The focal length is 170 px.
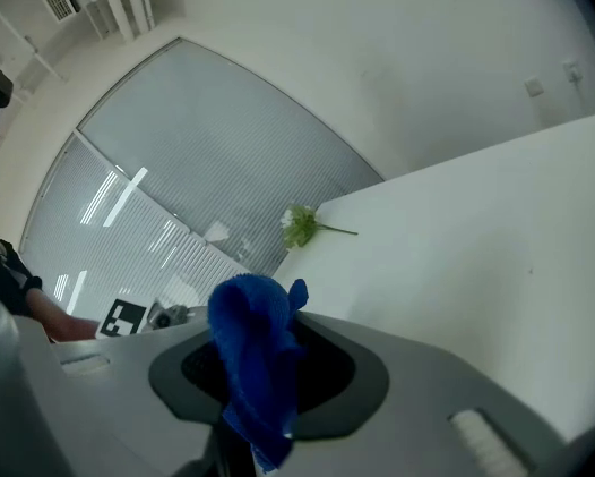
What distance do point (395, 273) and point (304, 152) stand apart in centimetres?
94.1

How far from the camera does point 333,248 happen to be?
1.382ft

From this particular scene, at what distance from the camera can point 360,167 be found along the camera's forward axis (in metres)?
1.112

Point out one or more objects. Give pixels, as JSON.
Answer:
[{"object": "cloth", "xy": [251, 342]}]

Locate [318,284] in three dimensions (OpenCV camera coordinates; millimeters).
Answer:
(47, 103, 377)

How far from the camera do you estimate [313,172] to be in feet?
3.270

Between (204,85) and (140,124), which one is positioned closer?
(140,124)

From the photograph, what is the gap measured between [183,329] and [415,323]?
0.221 m

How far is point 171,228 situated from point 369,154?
1.330 metres

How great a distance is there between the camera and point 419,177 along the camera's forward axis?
294 mm

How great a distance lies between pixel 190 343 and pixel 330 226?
1.574ft

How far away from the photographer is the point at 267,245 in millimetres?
913

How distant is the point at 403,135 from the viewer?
0.909m

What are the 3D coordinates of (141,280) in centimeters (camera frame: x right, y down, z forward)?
(-80.8, 23.5, 67.7)

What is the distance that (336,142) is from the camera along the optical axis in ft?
3.437

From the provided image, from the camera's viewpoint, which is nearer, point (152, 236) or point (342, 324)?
point (342, 324)

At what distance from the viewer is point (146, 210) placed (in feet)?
2.228

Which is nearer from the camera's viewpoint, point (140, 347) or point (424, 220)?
point (140, 347)
